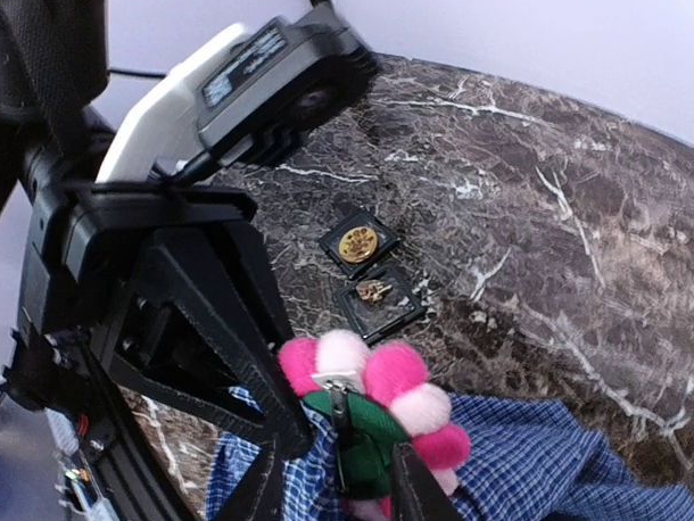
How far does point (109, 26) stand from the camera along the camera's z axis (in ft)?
1.345

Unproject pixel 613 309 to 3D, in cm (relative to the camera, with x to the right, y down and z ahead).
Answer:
(25.4, 4.7, 31.0)

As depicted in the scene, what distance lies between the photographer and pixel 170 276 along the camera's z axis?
10.4 centimetres

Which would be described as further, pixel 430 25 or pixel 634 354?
pixel 430 25

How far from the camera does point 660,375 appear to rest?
0.860 feet

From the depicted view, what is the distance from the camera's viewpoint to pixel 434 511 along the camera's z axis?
6.7 cm

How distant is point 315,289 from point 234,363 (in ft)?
1.039

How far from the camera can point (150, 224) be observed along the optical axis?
105 millimetres

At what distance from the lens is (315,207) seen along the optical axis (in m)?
0.495

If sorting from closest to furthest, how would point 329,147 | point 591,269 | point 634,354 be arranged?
point 634,354, point 591,269, point 329,147

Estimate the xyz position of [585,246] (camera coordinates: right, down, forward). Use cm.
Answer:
(24.8, -1.5, 35.4)

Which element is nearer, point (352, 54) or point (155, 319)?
point (352, 54)

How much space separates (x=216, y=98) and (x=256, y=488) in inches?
3.89

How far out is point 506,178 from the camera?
429 mm

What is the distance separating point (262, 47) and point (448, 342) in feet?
1.027

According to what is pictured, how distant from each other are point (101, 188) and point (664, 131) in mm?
606

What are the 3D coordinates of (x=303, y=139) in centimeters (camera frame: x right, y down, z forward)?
(-1.4, -3.9, 12.3)

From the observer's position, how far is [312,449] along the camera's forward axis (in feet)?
0.355

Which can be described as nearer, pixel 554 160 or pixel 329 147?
pixel 554 160

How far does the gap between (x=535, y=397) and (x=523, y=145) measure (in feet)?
1.027

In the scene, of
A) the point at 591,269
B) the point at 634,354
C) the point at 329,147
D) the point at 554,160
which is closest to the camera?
the point at 634,354

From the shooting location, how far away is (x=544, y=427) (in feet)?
0.871

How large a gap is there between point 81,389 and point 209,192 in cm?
43.5
